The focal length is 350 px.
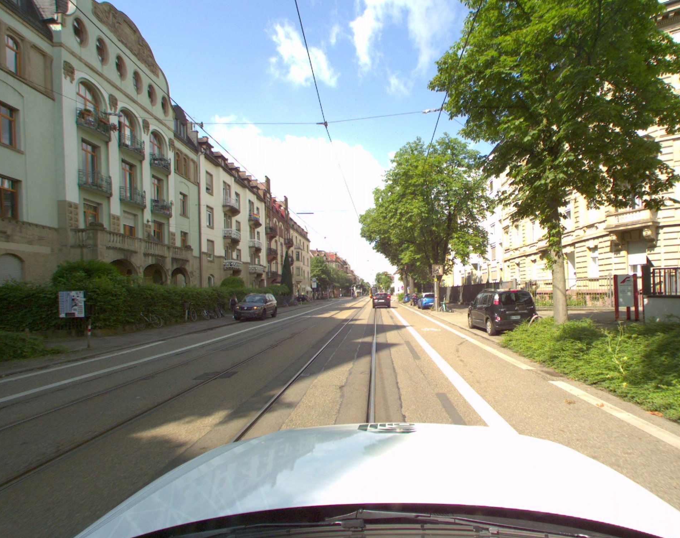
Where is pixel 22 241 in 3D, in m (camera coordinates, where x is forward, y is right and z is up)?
(19.17, -15.29, 1.22)

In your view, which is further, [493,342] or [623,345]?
[493,342]

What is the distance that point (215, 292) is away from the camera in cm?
2493

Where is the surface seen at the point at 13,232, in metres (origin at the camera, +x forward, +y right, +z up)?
(18.78, -15.37, 1.60)

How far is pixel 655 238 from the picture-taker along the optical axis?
17475 millimetres

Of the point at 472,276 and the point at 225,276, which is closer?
the point at 225,276

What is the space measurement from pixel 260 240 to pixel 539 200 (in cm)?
4837

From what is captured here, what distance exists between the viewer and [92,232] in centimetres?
2097

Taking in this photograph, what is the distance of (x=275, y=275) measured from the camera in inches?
2412

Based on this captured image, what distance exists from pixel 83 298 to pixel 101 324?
1192mm

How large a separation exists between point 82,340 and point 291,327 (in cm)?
790

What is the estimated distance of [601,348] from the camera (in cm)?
579

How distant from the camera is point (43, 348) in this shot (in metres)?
11.7

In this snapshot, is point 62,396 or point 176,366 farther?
point 176,366

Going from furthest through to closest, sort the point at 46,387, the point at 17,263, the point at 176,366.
1. the point at 17,263
2. the point at 176,366
3. the point at 46,387

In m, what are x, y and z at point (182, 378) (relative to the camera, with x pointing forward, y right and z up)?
(6.95, -2.95, -2.08)

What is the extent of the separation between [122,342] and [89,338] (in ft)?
5.59

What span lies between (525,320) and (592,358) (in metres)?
3.43

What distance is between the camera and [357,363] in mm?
7468

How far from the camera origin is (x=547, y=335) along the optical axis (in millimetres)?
7817

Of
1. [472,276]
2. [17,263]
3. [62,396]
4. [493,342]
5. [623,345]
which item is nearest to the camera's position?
[623,345]

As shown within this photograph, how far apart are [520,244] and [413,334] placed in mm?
26509

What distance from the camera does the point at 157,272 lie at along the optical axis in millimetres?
29378
